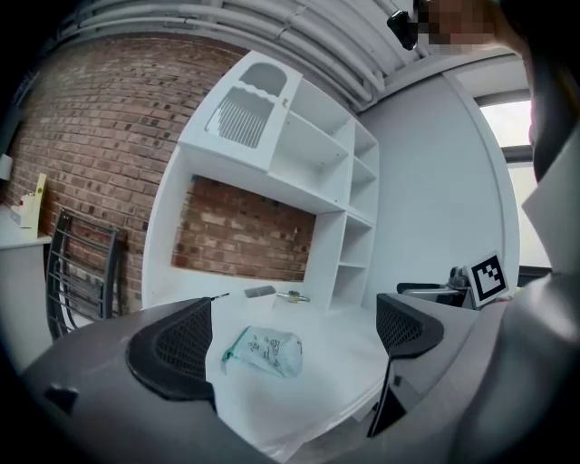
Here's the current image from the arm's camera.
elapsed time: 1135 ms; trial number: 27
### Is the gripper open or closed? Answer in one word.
Open

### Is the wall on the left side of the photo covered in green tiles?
No, it isn't

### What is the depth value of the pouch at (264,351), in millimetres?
~258 mm

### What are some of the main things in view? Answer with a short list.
Desk, shelves, clear bag, folded chair, brick wall, gripper

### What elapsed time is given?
1135 ms

